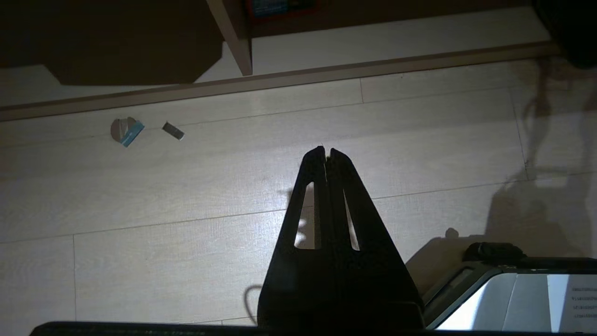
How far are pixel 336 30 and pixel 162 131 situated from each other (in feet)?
1.315

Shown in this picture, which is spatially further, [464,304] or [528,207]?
[528,207]

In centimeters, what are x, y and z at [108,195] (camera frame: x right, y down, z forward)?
(-38.8, 5.0, 61.8)

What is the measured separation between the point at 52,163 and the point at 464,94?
33.90 inches

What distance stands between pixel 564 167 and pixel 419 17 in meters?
0.419

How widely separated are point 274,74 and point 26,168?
1.804ft

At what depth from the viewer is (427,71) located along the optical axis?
2.081ft

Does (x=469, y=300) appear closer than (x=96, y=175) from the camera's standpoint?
Yes

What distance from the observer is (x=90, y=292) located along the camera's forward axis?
0.602 m

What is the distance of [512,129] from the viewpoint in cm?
61.9

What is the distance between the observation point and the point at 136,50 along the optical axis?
1.857 ft

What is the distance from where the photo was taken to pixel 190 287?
23.51 inches

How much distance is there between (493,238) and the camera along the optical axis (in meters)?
0.600

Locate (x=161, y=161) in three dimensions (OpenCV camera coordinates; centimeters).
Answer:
(-28.3, -2.1, 62.3)

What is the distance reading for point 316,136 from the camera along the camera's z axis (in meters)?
0.624

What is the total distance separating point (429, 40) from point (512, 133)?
0.261 metres

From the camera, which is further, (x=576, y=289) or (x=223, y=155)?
(x=223, y=155)

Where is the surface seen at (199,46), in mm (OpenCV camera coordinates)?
(-184, -231, 564)

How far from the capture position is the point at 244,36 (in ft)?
1.666

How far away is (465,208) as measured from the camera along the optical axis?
0.604 meters

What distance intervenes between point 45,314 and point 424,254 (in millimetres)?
758
